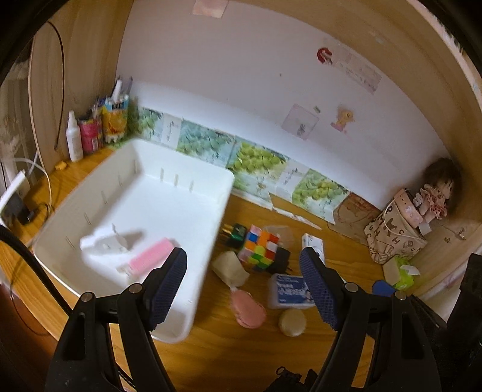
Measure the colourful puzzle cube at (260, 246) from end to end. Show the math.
Real size ~ 7.4 cm
Edges: (250, 269), (267, 231)
Size in the image = sqrt((267 - 250)**2 + (269 - 231)**2) = 42 px
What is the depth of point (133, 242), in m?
0.273
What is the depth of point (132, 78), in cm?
36.4
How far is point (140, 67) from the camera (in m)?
0.343
